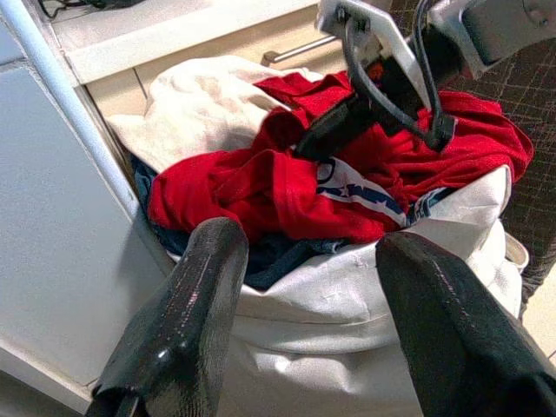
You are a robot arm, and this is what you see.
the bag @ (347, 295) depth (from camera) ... 27.1 cm
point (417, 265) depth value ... 7.8 cm
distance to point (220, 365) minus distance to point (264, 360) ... -22.4 cm
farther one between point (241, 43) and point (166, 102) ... point (241, 43)
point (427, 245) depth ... 8.6 cm
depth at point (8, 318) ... 28.3 cm
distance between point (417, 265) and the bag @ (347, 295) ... 20.1 cm
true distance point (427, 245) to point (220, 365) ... 5.6 cm
